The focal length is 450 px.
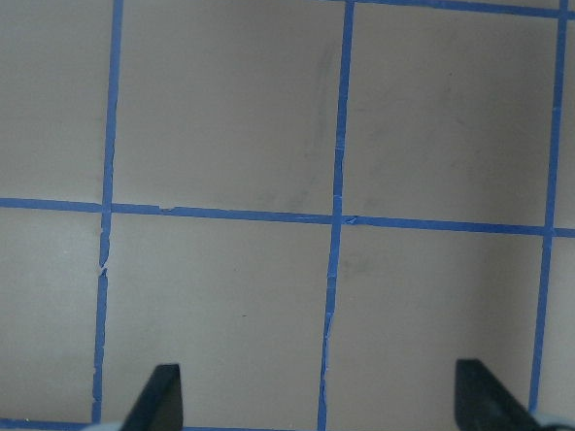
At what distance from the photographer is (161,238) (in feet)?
1.552

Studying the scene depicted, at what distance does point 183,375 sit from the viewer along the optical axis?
48.2cm

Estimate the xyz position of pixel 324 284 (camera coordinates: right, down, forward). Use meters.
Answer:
(0.040, 0.075, 0.486)

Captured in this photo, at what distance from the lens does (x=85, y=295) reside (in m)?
0.471

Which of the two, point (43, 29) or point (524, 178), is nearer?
point (43, 29)

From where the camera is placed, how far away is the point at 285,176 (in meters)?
0.477

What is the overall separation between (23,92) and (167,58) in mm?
151

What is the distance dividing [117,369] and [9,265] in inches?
6.15

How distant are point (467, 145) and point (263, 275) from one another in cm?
26.0

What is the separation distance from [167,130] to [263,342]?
0.246m

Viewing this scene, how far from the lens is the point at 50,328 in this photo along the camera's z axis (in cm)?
47.1

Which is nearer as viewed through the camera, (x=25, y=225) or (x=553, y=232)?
(x=25, y=225)

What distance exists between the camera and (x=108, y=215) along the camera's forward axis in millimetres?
468

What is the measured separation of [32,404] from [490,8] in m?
0.643

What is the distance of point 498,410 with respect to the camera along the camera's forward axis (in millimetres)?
117

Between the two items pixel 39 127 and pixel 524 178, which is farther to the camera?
pixel 524 178

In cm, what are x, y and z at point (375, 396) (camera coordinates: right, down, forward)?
(9.6, 19.8, 49.6)

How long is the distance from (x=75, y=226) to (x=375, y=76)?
0.352m

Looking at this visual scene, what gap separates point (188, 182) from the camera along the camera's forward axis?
472mm

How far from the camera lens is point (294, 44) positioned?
0.470 metres

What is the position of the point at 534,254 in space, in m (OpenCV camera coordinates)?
(0.271, 0.043, 0.498)
